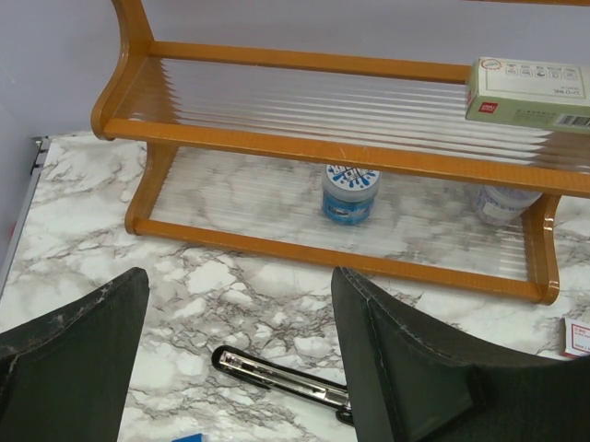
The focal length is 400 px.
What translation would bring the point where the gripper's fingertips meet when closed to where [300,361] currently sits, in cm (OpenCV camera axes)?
(2.5, 13.1, 28.1)

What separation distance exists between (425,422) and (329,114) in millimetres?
369

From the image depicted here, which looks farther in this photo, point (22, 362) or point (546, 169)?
point (546, 169)

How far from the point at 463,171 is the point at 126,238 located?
1.310 ft

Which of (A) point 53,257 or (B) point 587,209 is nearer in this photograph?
(A) point 53,257

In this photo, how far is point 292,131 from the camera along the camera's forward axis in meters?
0.405

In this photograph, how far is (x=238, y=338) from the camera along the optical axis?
1.446 ft

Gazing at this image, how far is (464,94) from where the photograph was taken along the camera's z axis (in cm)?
41.3

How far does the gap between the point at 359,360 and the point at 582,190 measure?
0.328 m

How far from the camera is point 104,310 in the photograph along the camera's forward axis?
99 mm

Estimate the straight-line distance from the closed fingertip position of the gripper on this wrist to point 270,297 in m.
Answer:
0.325

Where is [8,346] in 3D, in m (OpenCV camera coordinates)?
(-0.055, 0.024, 0.071)

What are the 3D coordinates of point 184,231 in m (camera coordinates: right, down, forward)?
(-0.137, 0.013, 0.486)

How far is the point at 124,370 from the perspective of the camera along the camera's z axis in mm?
115

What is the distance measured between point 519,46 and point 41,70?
637 millimetres

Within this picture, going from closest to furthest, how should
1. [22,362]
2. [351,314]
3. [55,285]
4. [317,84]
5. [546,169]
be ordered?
[22,362]
[351,314]
[546,169]
[317,84]
[55,285]

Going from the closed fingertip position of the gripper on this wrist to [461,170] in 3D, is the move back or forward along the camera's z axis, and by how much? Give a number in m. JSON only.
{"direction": "forward", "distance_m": 0.214}

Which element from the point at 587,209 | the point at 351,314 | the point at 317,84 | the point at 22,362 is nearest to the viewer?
the point at 22,362

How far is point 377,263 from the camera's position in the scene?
1.527ft

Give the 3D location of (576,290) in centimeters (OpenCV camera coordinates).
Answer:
(31.3, 7.8, 47.0)

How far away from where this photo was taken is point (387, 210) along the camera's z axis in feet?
1.717

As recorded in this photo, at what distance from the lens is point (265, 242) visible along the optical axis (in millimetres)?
480

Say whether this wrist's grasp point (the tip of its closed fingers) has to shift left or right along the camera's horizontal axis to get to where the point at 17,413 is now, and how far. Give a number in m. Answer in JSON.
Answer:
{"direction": "left", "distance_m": 0.025}

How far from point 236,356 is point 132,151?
13.96 inches

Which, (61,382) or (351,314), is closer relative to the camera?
(61,382)

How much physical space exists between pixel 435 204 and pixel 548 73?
19.5cm

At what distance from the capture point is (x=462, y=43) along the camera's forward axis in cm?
53.2
